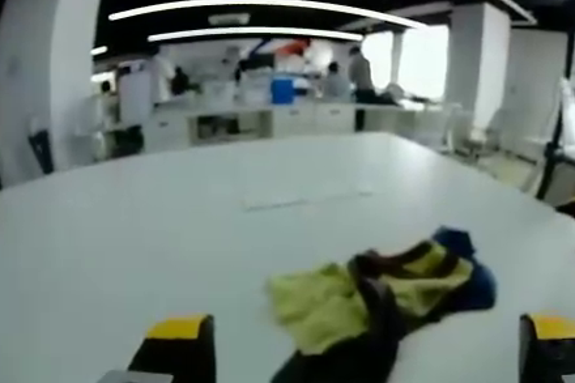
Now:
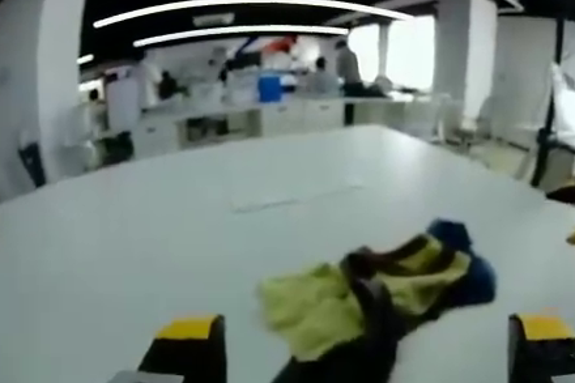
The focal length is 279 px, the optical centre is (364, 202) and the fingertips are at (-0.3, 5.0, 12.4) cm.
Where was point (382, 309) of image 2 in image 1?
[386, 308]
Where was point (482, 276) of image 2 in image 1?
[484, 283]
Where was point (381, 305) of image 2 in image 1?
[385, 305]
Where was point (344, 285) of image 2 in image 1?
[350, 285]
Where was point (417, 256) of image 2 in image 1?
[421, 261]
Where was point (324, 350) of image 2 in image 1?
[329, 345]
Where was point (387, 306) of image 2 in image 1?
[391, 306]
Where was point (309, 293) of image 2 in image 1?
[317, 290]
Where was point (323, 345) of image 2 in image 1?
[328, 340]
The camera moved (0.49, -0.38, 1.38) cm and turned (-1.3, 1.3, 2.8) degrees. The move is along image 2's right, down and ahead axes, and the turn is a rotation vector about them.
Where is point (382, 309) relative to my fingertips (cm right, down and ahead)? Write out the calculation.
Same point in image 1: (386, 308)
Lens distortion: small
With the camera's turn undone = (386, 308) rotated by (1.3, -1.3, -2.8) degrees = (384, 300)
Shift in y = 300 - 309 = -9 px, too small to triangulate
Estimated depth ≈ 24.3 cm
Right of the camera ≈ 1.6 cm
Down from the camera ≈ 9.8 cm
Offset = (right, down, depth) - fingertips = (1.6, 9.8, 24.3) - (-0.3, 5.0, 12.4) = (1.9, 4.8, 11.9) cm
Would closing now pinch that exact spot? no
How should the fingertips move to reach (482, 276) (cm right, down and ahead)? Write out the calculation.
Same point in image 1: (484, 283)
Lens distortion: too large to triangulate
Estimated depth ≈ 33.3 cm
Right of the camera ≈ 15.6 cm
Down from the camera ≈ 9.7 cm
Offset = (right, down, depth) - fingertips = (15.6, 9.7, 33.3) - (-0.3, 5.0, 12.4) = (15.9, 4.7, 20.9) cm
Would closing now pinch that exact spot? no
